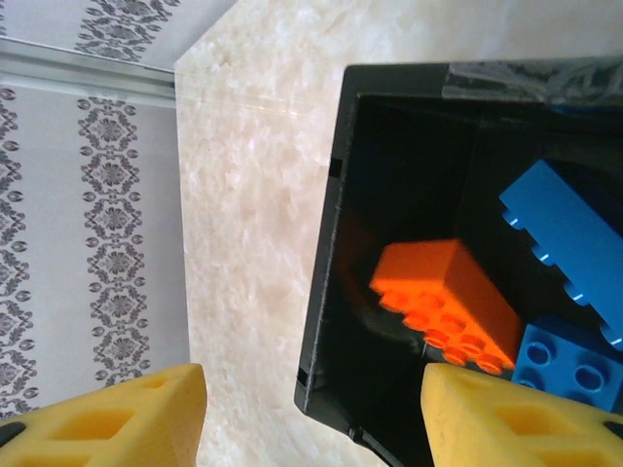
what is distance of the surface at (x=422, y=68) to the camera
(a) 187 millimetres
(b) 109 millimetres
(b) 109 millimetres
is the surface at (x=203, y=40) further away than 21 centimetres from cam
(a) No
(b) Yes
(b) Yes
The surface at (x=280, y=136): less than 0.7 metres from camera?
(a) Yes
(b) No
(a) Yes
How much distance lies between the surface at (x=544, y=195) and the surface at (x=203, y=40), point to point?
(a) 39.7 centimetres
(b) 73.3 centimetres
(a) 39.7 centimetres
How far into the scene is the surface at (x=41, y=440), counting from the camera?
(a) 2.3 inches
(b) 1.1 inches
(a) 2.3 inches
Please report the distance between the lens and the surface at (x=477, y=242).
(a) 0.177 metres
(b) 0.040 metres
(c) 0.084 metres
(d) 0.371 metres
(a) 0.177 metres
